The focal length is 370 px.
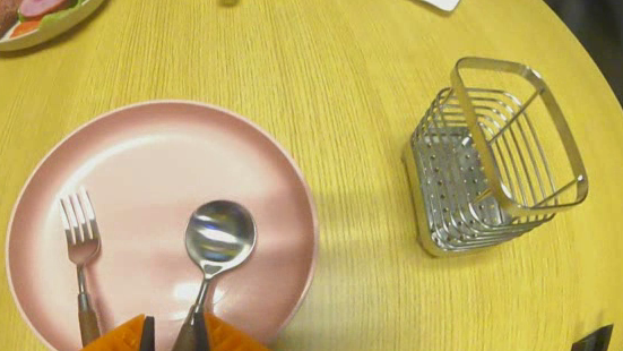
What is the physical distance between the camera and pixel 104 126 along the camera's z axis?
224mm

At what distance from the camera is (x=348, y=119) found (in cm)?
28.6

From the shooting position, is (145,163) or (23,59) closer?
(145,163)

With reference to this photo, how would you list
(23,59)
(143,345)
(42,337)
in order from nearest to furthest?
(143,345)
(42,337)
(23,59)

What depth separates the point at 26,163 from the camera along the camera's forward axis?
221 millimetres

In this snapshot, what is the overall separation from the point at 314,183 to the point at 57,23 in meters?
0.310

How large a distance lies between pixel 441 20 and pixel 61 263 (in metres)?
0.454

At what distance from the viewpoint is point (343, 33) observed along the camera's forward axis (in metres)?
0.343

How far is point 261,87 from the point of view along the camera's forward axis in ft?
0.957

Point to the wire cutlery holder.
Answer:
(490, 160)

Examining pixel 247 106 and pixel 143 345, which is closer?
pixel 143 345

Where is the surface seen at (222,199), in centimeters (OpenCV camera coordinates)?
(-5.5, 1.7, 22.4)

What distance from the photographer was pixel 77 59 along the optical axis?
284 millimetres

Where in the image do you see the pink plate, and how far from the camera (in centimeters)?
(145, 147), 23.5 centimeters

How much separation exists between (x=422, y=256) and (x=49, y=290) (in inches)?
9.39

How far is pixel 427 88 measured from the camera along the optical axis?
0.320m

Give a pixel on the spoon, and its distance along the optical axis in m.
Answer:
(213, 250), 0.206 m

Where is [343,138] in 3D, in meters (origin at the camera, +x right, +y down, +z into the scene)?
(0.024, -0.031, 0.276)

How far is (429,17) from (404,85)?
0.144 meters

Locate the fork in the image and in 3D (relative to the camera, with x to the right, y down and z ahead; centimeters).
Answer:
(83, 259), at (-13.2, 6.0, 18.5)

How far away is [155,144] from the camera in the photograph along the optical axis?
237mm

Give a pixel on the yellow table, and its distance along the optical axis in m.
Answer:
[303,45], 0.326 m
